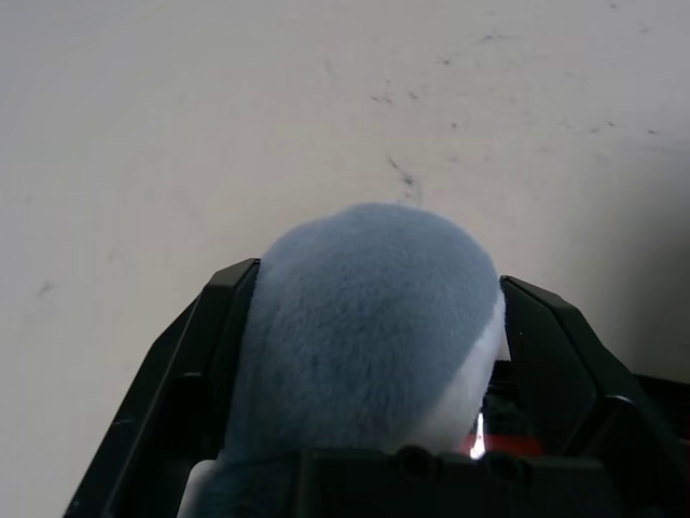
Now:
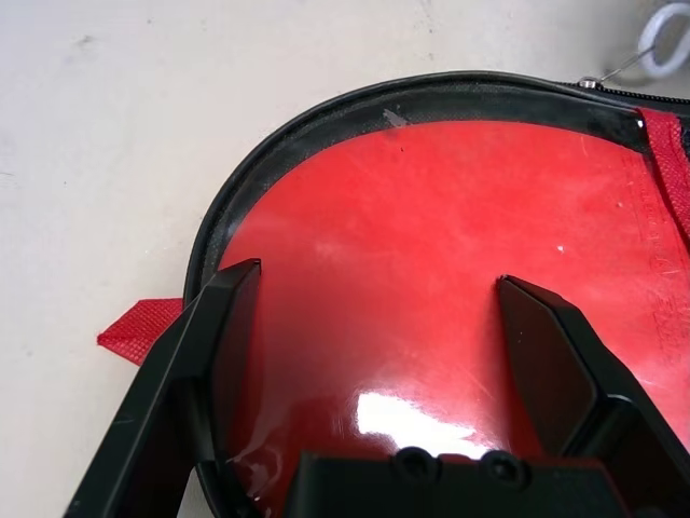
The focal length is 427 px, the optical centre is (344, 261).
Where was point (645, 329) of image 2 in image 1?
out of view
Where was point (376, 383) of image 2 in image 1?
out of view
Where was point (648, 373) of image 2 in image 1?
out of view
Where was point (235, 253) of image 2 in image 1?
out of view
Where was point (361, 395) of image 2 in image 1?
out of view
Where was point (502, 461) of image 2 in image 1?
on the gripper
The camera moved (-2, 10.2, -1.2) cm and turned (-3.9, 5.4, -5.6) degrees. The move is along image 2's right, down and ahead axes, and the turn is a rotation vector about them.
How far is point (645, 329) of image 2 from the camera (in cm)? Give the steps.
In image 1: out of view, so can't triangulate
Estimated depth ≈ 12.0 cm
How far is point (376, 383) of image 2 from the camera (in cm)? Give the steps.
In image 1: out of view, so can't triangulate
Estimated depth ≈ 11.6 cm
